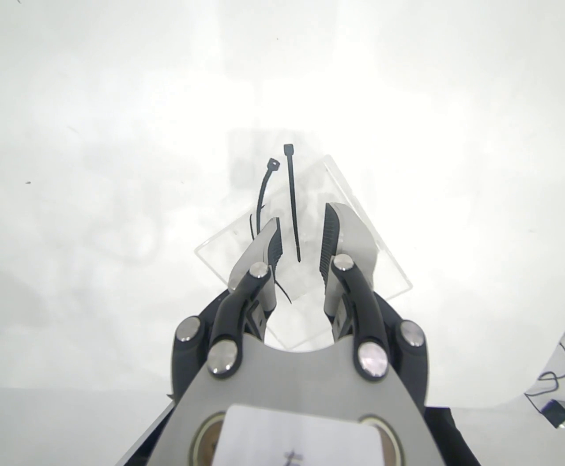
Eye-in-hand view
Seen from the camera, pixel 139,34 lies at a depth of 117 millimetres.
Seen from the camera, pixel 83,87 lies at a depth of 126 millimetres.
Seen from the camera, pixel 113,219 lies at a depth of 156 millimetres.
Seen from the camera, pixel 434,380 lies at a depth of 202 millimetres.
Seen from the camera, pixel 446,183 lies at a depth of 140 millimetres.
Seen from the camera, pixel 272,240 lies at a depth of 111 millimetres.
